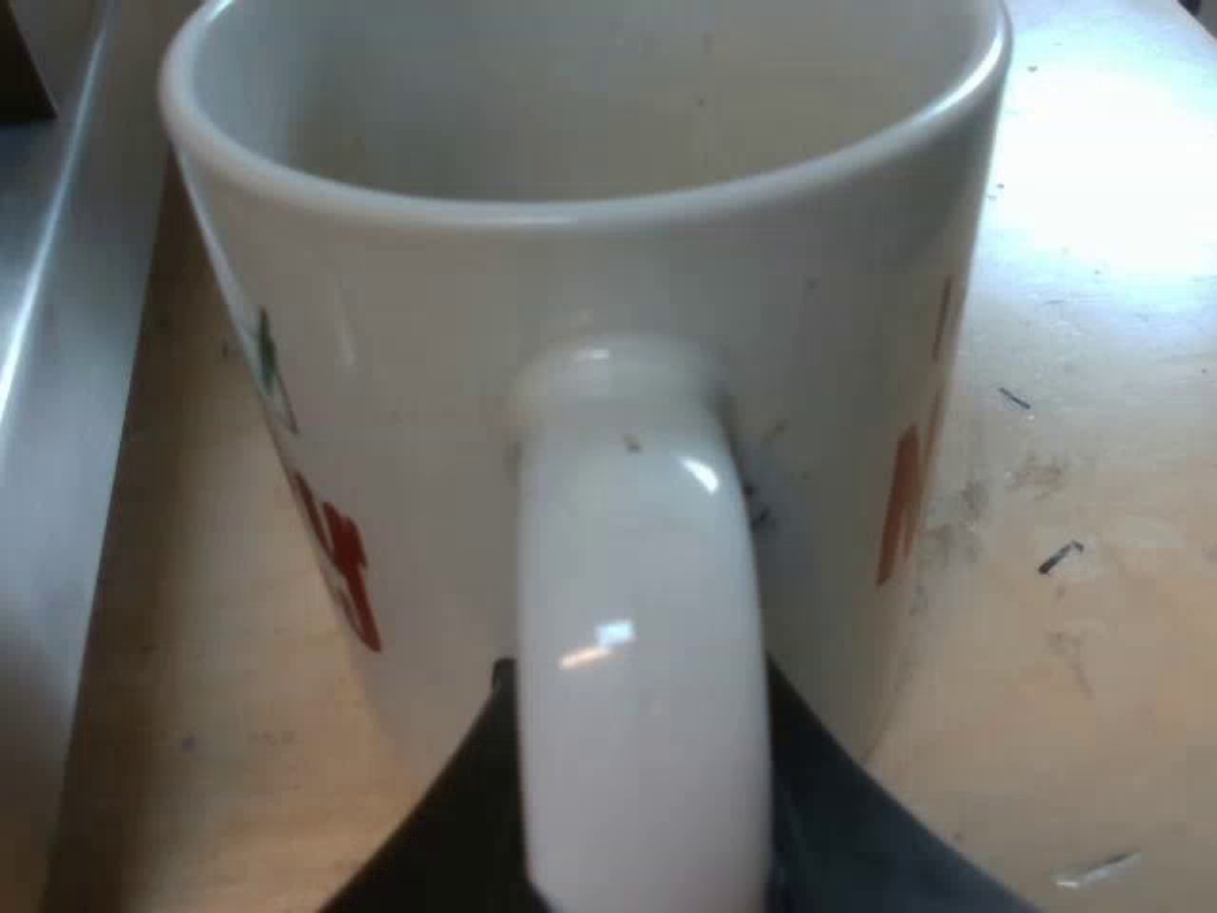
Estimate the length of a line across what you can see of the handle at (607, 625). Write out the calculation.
Real span ≈ 1.7 cm
Endpoints: (517, 626), (759, 625)
Span in pixels = √((759 − 517)² + (626 − 625)²) = 242 px
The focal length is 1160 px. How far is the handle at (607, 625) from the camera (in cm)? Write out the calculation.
Depth = focal length × real span ÷ span in pixels = 1160 × 1.7 ÷ 242 = 8.1 cm
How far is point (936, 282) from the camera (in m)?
0.121
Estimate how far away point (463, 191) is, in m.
0.161
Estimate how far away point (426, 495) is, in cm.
11.5
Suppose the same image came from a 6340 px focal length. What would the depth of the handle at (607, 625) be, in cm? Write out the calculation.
Depth = focal length × real span ÷ span in pixels = 6340 × 1.7 ÷ 242 = 44.5 cm
